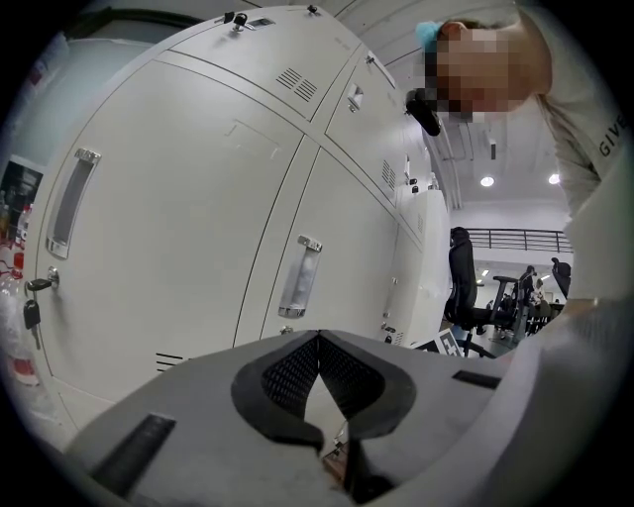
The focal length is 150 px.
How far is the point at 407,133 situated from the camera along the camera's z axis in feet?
1.583

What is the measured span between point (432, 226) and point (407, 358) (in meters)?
0.721

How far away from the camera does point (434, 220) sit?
57.8cm

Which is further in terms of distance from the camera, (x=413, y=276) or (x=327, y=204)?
(x=413, y=276)

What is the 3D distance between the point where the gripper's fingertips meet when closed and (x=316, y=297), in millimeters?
105

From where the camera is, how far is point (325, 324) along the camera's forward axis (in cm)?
22.9

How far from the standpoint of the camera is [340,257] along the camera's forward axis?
0.790 ft

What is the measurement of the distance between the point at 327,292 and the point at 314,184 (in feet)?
0.535

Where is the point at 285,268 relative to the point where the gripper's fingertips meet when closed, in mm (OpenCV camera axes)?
(-48, -34, 72)

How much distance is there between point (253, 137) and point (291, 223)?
11.8 cm

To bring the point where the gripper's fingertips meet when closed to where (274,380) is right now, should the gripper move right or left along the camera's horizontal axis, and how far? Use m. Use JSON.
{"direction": "left", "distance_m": 0.029}

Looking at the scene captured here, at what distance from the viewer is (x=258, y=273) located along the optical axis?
0.529 ft

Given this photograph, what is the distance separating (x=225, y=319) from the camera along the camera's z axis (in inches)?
5.47

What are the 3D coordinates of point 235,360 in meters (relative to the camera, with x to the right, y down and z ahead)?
(-0.042, 0.056, 0.061)

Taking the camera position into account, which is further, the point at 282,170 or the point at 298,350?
the point at 282,170

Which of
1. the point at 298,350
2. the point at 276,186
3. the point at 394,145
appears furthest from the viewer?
the point at 394,145

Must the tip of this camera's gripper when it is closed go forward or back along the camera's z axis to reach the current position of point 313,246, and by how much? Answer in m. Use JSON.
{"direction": "forward", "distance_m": 0.097}

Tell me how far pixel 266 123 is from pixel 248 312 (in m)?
0.236

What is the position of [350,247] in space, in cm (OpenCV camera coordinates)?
(5.6, -1.0, 25.5)

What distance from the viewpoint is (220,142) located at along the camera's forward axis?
0.123 metres

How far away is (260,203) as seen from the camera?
0.158 m

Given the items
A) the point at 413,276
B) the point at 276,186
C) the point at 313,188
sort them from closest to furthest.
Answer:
the point at 276,186 → the point at 313,188 → the point at 413,276

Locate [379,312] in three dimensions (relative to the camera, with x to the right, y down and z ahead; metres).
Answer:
(0.153, 0.147, 0.339)

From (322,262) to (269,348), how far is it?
150 mm

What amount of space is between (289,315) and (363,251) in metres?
0.177

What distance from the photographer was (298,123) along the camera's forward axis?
179 mm

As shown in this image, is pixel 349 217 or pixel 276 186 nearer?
pixel 276 186
